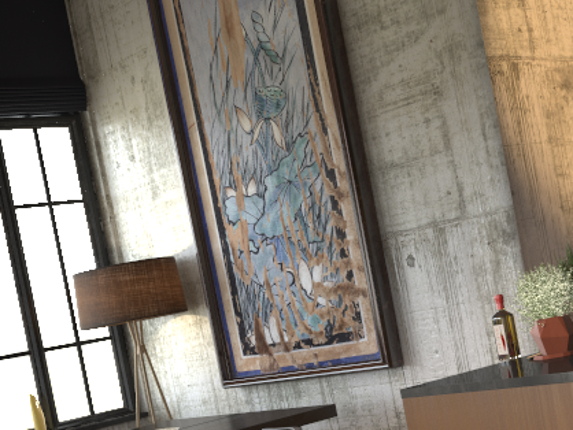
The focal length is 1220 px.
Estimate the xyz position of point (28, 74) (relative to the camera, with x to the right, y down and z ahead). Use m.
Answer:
(-1.85, -0.99, 8.99)

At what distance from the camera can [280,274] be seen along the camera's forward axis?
773 centimetres

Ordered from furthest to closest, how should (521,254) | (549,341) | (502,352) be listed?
1. (521,254)
2. (502,352)
3. (549,341)

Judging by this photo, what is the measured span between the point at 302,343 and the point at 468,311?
1.36 m

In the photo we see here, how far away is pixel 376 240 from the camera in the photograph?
707cm

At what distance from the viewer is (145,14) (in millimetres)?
8638

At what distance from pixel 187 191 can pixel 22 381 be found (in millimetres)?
1815

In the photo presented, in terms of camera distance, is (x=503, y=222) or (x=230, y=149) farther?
(x=230, y=149)

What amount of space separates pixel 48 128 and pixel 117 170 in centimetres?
58

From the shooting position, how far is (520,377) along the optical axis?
3.09 m

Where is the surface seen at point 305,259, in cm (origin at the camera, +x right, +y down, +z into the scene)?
(12, 28, 754)

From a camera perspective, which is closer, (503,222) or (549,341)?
(549,341)

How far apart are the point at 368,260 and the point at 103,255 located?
280 centimetres

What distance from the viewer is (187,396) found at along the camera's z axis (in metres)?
8.72

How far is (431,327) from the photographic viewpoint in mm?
6874

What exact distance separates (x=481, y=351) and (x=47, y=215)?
12.3 ft

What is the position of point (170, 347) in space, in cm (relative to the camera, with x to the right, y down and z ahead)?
(-84, 96, 881)

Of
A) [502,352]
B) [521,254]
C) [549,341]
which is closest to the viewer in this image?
[549,341]

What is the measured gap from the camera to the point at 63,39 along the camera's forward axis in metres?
9.24

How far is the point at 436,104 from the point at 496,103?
402 millimetres

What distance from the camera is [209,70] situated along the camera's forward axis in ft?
26.5

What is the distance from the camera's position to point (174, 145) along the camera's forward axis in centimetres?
854
